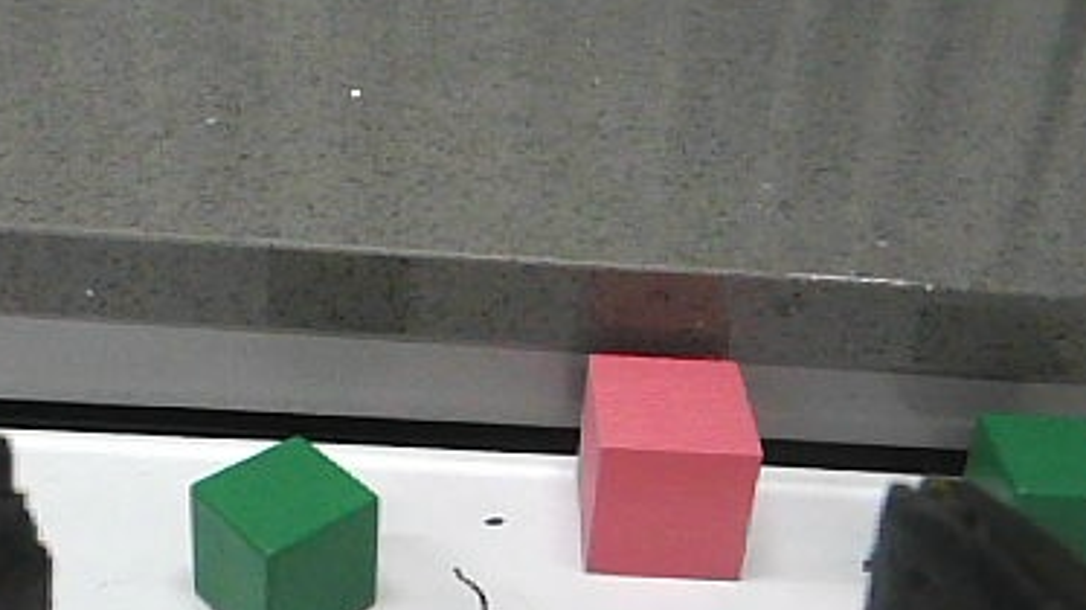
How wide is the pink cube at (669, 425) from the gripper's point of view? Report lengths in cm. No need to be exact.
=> Roughly 6 cm.
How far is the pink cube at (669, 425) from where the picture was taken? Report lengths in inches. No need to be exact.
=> Roughly 21 in.
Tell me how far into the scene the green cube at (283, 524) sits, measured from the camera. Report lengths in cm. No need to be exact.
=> Roughly 49 cm.
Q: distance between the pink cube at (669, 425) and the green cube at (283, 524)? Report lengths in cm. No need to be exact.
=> Roughly 15 cm.
